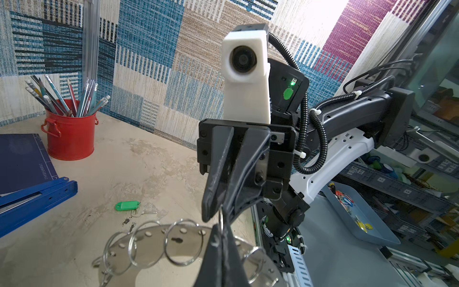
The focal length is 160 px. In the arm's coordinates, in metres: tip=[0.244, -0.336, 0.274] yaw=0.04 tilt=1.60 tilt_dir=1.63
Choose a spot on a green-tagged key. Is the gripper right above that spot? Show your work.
Green-tagged key: pixel (125, 205)
Spot straight below the gripper: below the image
Gap right in the image ≈ -0.132 m
Gap up in the image ≈ 0.204 m
Image right, in the arm's axes = (cos(yaw), sin(yaw)) = (cos(0.04), sin(0.04)) = (0.999, 0.040)
Image up, in the arm's axes = (-sin(yaw), cos(yaw)) = (-0.040, 0.999)
Move = gap right · image right + gap up · image up = -0.132 · (0.999, 0.040) + 0.204 · (-0.040, 0.999) = (-0.140, 0.199) m
New position = tip + move = (0.244, -0.336) + (-0.140, 0.199) = (0.104, -0.137) m
Distance to move = √((-0.140)² + 0.199²) = 0.243 m
Lined up (within 0.02 m)? 0.243 ≥ 0.02, so no
